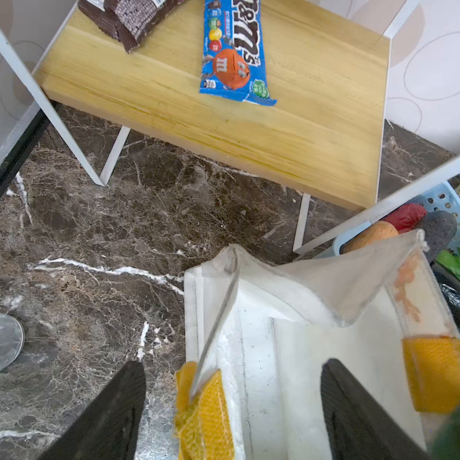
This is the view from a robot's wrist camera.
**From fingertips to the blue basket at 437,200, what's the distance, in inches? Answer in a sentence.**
The gap from the gripper tips to the blue basket is around 16.4 inches.

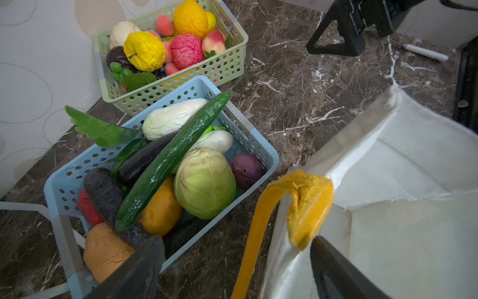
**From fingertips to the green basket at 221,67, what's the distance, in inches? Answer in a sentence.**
The gap from the gripper tips to the green basket at 221,67 is around 13.3 inches.

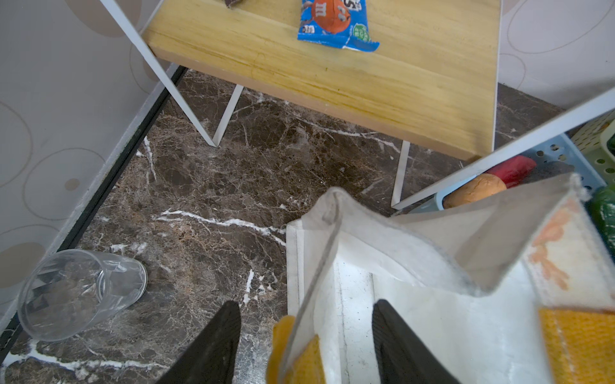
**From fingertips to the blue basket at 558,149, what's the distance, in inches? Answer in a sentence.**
The gap from the gripper tips to the blue basket is around 15.7 inches.

